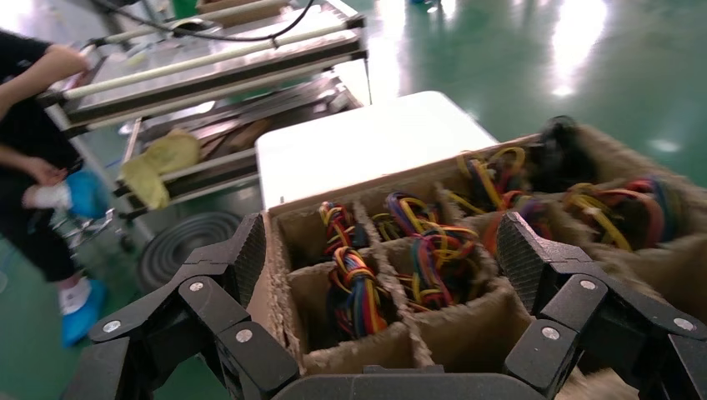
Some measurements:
Input: Is it the white tabletop at <368, 142> or the person at <34, 133> that's closer to the camera?
Output: the white tabletop
Input: How much farther from the camera is the surface at <101, 277> than the surface at <639, 174>? Answer in millimetres.
Output: about 1453 mm
Input: how far apart the person at <34, 133> and the white tabletop at <368, 142>
Answer in millimetres.
Output: about 1317 mm
Input: Guess how far the surface at <217, 37> is from the lens. Answer in millimetres.
Output: about 1371 mm
Input: What is the depth value of the surface at <607, 69>? Answer in millimetres.
Output: about 2300 mm
Input: Depth comparison between the surface at <608, 342> and the surface at <382, 333>: which is farther?
Output: the surface at <382, 333>
